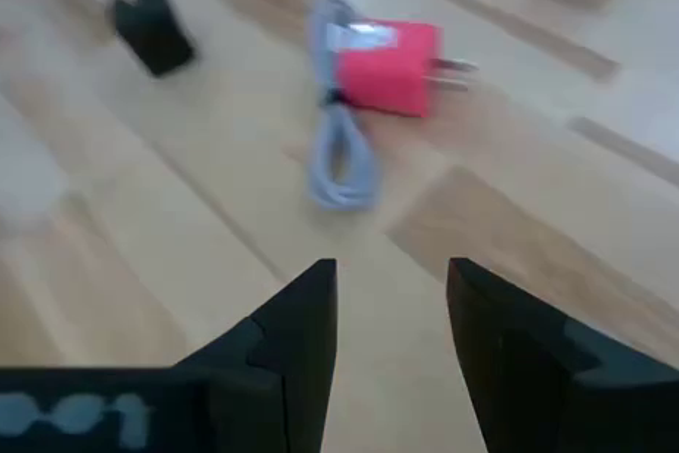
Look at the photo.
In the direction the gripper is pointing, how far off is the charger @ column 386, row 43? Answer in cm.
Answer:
About 12.3 cm.
